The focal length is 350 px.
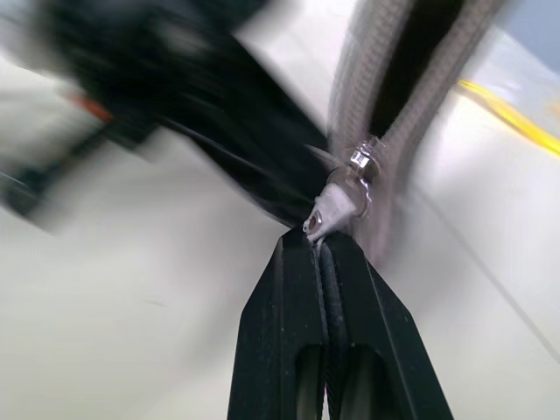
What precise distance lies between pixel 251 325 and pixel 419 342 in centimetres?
3.0

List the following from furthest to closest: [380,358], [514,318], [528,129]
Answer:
[528,129], [514,318], [380,358]

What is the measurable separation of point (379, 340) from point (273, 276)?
0.023 m

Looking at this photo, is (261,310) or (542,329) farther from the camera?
(542,329)

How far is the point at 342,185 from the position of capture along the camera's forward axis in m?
0.085

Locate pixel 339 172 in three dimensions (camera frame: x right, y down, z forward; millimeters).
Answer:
(16, -9, 86)

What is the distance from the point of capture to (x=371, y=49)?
0.242 ft

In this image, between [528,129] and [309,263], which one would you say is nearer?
[309,263]

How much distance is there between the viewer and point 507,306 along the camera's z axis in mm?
226

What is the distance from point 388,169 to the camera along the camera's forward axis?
0.085 meters

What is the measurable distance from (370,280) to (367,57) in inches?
1.87

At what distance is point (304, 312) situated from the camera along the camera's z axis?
62mm

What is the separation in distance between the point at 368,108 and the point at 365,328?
0.048 metres

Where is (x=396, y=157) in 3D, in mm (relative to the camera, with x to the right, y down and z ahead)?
(29, -13, 84)

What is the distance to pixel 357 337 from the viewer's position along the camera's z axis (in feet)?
0.193

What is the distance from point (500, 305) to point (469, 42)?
0.214 m

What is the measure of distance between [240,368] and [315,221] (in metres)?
0.038

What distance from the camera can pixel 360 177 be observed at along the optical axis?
0.280ft

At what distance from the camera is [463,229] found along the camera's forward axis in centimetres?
25.2

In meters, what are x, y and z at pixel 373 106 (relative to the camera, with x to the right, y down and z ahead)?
(0.022, -0.024, 0.079)

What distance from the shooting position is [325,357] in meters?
0.060

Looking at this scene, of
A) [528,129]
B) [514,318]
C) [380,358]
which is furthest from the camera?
[528,129]

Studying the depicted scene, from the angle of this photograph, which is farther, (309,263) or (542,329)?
(542,329)
